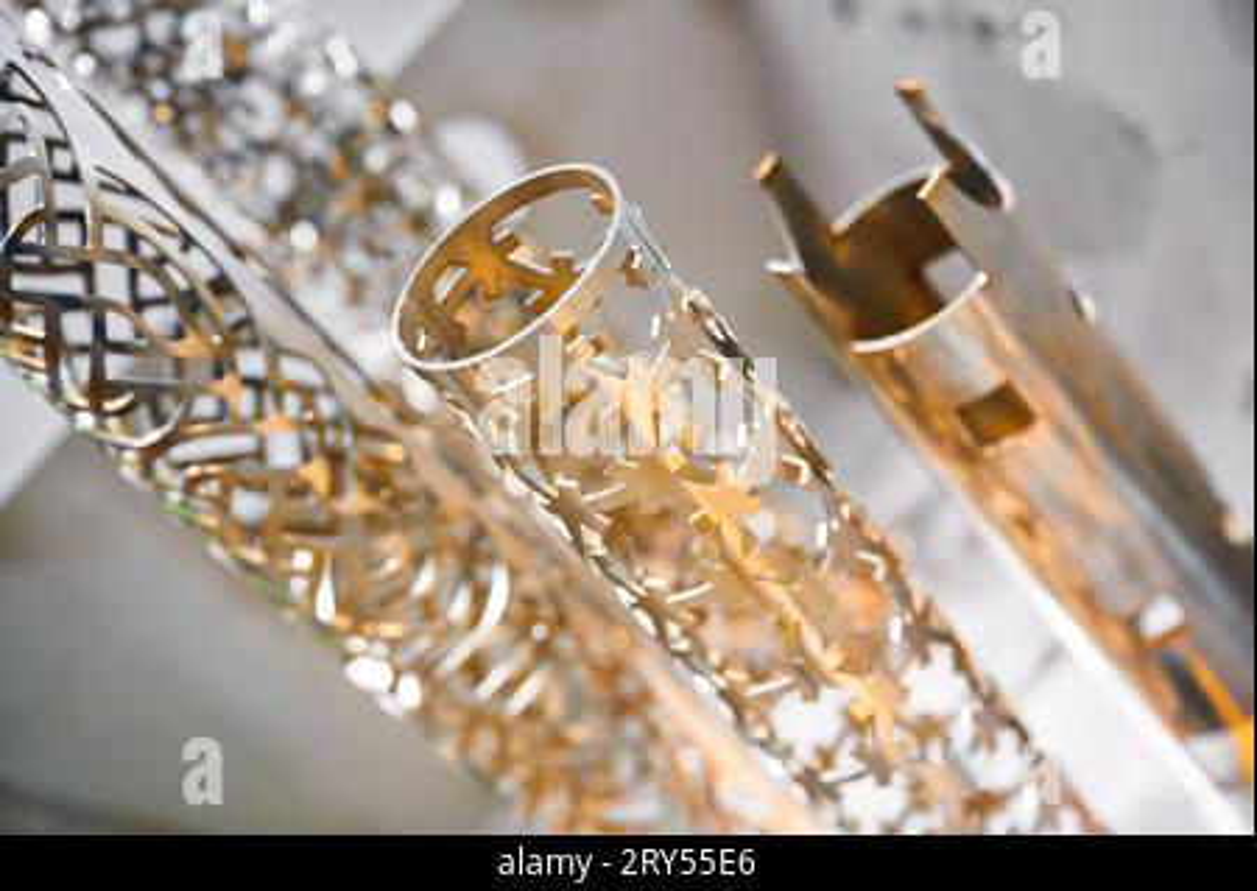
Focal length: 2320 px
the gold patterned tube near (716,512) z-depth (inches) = 16.4
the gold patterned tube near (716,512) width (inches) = 1.8
